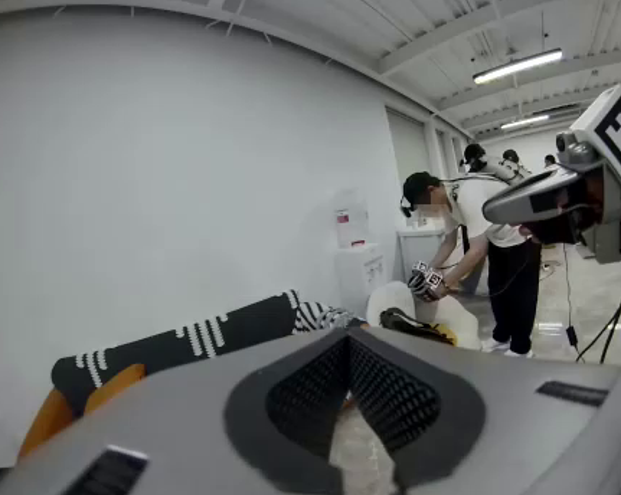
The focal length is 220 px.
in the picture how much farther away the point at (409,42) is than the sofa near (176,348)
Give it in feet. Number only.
1.7

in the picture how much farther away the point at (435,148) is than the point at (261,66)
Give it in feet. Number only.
6.0

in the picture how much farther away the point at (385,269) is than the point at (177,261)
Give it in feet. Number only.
1.8

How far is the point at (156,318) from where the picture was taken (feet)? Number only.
3.5

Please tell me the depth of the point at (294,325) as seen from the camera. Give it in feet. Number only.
4.7

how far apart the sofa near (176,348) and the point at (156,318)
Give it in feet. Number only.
0.6

